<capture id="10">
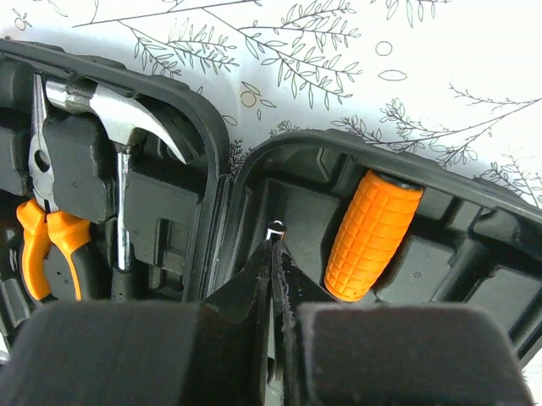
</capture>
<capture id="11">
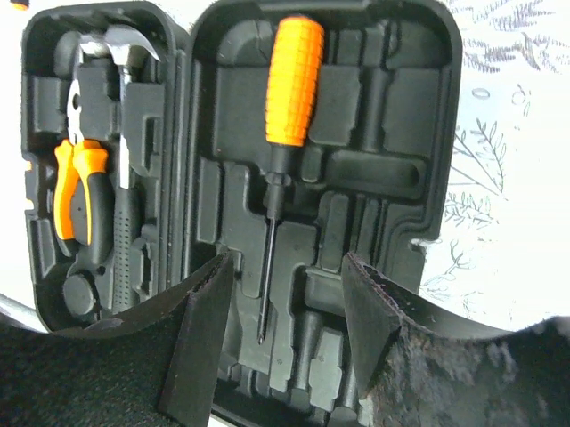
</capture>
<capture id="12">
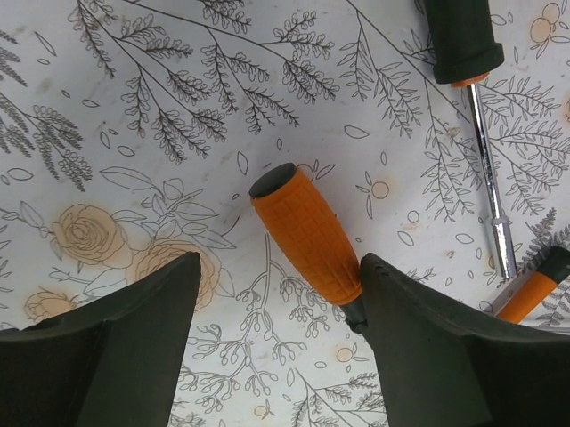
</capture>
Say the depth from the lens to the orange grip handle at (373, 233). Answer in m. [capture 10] 0.136 meters
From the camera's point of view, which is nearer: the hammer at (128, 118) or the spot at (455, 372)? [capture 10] The spot at (455, 372)
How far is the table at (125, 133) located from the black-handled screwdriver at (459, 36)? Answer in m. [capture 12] 0.132 meters
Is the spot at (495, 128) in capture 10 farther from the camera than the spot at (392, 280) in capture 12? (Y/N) Y
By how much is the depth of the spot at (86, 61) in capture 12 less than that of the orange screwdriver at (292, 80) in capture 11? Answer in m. 0.047 meters
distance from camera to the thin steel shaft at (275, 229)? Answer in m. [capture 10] 0.148 meters
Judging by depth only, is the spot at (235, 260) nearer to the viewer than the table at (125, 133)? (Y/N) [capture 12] N
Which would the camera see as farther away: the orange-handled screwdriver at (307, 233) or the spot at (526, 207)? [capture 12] The spot at (526, 207)
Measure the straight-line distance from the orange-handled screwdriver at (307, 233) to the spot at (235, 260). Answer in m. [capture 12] 0.046 meters
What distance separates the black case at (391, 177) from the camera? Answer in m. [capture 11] 0.181 meters
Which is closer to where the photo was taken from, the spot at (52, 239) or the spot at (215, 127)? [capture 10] The spot at (215, 127)
